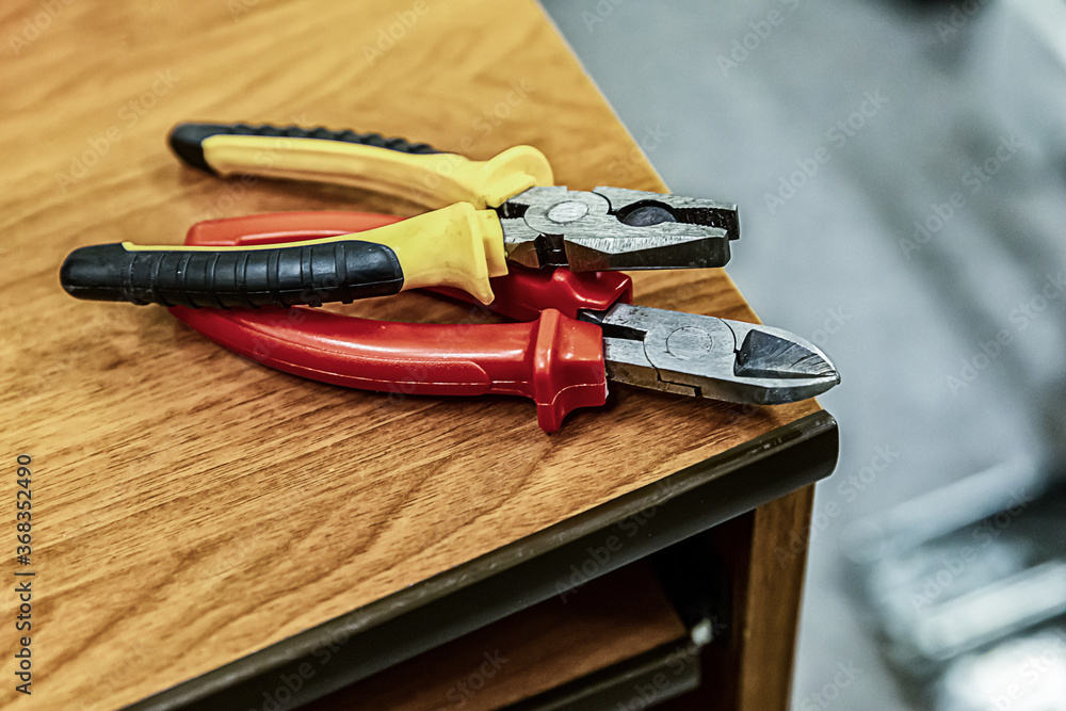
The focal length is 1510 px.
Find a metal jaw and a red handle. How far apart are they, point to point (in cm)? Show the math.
Metal jaw: at (709, 357), depth ≈ 37.2 cm
Red handle: at (420, 346), depth ≈ 38.5 cm
Difference across the image ≈ 7.2 cm
Depth difference = 38.5 − 37.2 = 1.3 cm
Straight-line distance = √(difference across the image² + depth difference²) = √(7.2² + 1.3²) = 7.3 cm
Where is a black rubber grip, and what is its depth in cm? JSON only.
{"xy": [232, 275], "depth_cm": 38.9}
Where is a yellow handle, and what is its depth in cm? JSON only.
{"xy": [384, 168], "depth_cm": 43.1}
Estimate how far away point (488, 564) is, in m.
0.362
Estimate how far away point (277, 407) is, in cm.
39.9
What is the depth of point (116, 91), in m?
0.497
